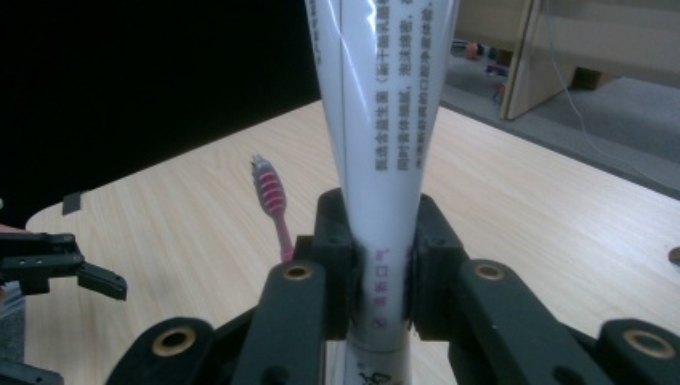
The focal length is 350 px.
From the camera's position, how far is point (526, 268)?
32.3cm

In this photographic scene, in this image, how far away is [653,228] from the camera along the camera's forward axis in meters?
0.347

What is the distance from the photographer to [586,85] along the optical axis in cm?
205.2

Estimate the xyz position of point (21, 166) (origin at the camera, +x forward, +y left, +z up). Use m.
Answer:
(0.536, 0.492, 0.040)

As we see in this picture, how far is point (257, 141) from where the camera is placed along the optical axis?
0.542m

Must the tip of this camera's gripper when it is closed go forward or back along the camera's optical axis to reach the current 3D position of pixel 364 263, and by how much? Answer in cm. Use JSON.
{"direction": "back", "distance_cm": 3.2}

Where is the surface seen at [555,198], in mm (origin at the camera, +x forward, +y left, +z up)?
(393, -245, -7)

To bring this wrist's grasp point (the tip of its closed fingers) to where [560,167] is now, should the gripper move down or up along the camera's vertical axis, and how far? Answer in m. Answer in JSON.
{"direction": "up", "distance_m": 0.037}

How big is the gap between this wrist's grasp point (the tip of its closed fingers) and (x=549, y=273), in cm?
28.3

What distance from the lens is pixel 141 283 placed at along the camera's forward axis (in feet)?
1.146

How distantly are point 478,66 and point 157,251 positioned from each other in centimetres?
267.4

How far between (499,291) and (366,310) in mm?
32

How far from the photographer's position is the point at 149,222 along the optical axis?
41.9 centimetres

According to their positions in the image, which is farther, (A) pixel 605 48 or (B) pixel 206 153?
(A) pixel 605 48

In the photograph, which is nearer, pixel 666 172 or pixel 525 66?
pixel 666 172

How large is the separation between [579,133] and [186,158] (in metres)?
1.830

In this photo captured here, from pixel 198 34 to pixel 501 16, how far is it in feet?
5.223

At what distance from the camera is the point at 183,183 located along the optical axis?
0.472m

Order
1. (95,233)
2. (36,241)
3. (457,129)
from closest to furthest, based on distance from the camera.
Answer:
(36,241) < (95,233) < (457,129)

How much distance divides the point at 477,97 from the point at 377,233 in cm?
234.6

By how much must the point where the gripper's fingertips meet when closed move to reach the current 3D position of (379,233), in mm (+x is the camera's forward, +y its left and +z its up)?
(-36, 0, -2)

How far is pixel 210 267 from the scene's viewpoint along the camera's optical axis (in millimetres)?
358

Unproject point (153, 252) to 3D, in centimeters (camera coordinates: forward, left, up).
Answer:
(38.1, 20.4, -6.6)

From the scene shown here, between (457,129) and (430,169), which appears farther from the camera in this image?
(457,129)

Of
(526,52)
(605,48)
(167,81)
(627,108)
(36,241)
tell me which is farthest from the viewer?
(627,108)

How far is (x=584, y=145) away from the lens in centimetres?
160.5

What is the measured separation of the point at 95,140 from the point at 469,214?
596 millimetres
